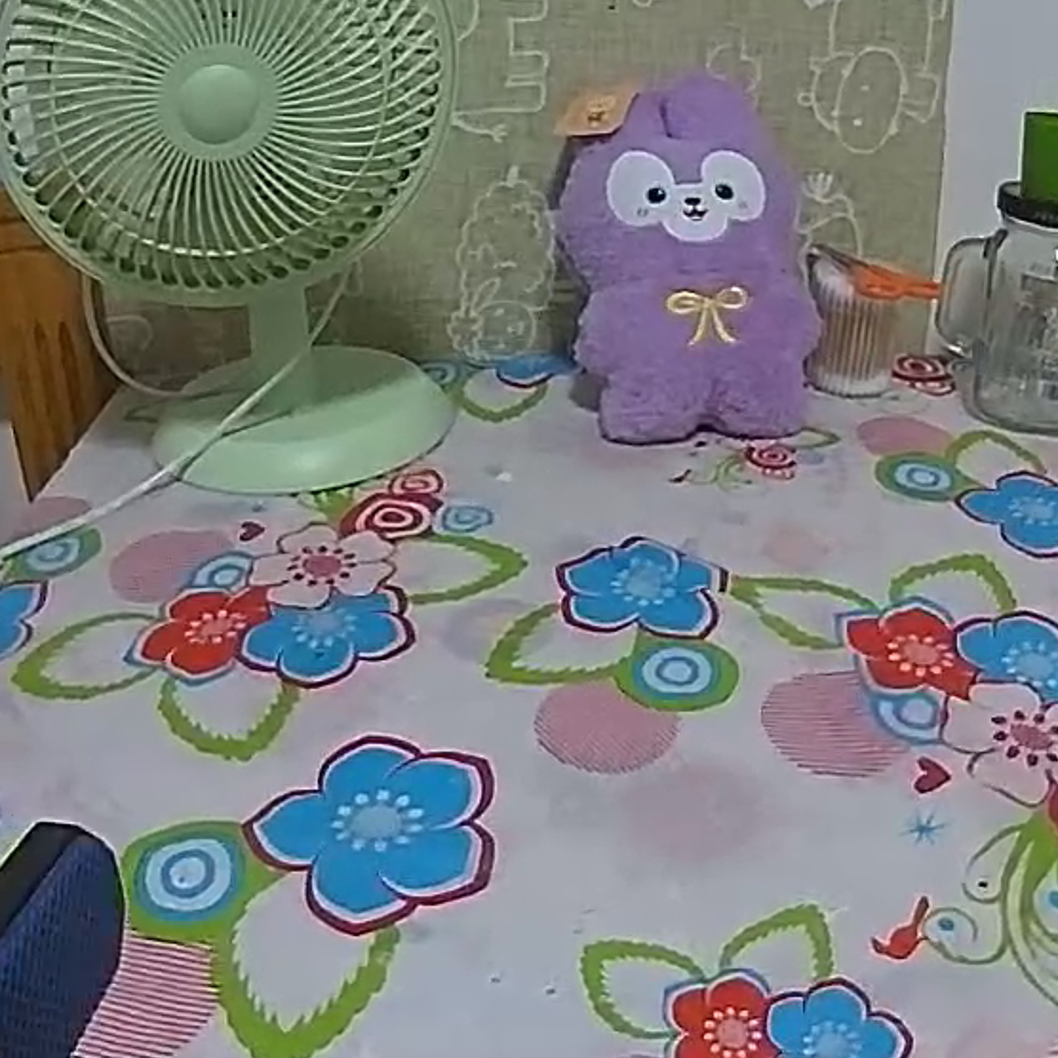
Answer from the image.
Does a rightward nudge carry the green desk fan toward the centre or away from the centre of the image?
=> toward the centre
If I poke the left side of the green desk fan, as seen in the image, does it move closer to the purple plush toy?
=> yes
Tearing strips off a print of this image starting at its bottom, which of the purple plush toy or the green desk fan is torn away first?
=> the purple plush toy
